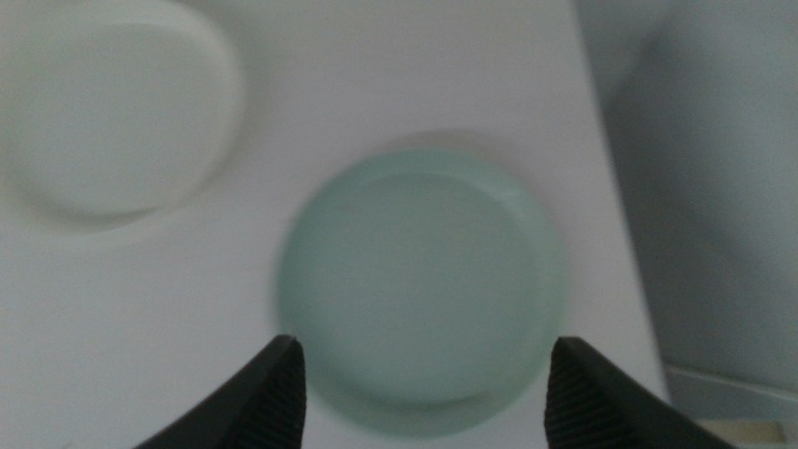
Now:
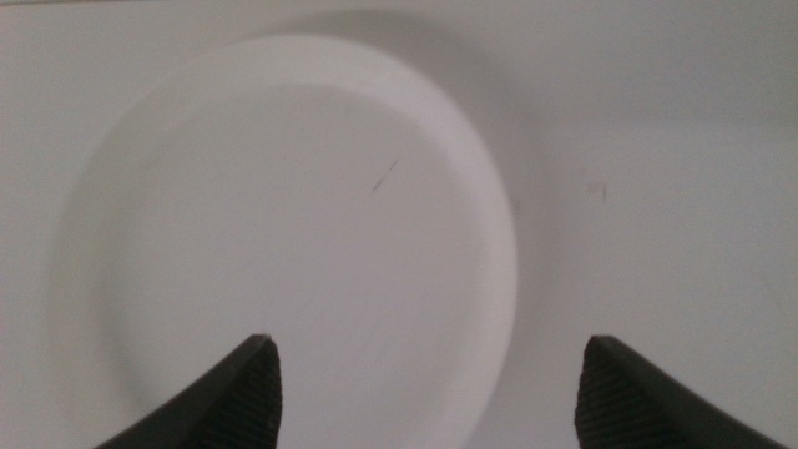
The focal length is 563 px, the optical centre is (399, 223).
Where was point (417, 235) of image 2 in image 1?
[178, 93]
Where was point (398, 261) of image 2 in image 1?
[169, 108]
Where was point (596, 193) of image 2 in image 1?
[270, 60]
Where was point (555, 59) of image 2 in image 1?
[242, 0]
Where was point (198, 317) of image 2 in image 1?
[50, 159]
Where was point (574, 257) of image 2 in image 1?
[263, 91]
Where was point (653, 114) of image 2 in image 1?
[293, 20]
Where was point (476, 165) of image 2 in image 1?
[206, 55]
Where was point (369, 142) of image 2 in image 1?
[144, 51]
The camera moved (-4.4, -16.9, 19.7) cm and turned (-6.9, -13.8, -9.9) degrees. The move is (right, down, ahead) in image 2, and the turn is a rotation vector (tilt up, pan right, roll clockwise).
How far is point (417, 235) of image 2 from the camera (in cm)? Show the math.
In image 1: (178, 93)
Lens distortion: small
With the camera's turn undone = (178, 93) rotated by (6.9, 13.8, 9.9) degrees = (348, 5)
Shift in y = 5 - 235 = -230 px
Pixels from centre = 5 - 223 = -218 px
Depth = (focal length · move down - pixels from centre · move ahead) / shift = (563 · (-16.9) - (-218) · 19.7) / (-230) = (-9514.7 - (-4294.6)) / (-230) = -5220.1 / (-230) = 22.7 cm
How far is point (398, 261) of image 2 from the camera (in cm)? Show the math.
In image 1: (169, 108)
Lens distortion: small
With the camera's turn undone = (169, 108) rotated by (6.9, 13.8, 9.9) degrees = (338, 19)
Shift in y = 19 - 261 = -242 px
Pixels from centre = 19 - 223 = -204 px
Depth = (focal length · move down - pixels from centre · move ahead) / shift = (563 · (-16.9) - (-204) · 19.7) / (-242) = (-9514.7 - (-4018.8)) / (-242) = -5495.9 / (-242) = 22.7 cm
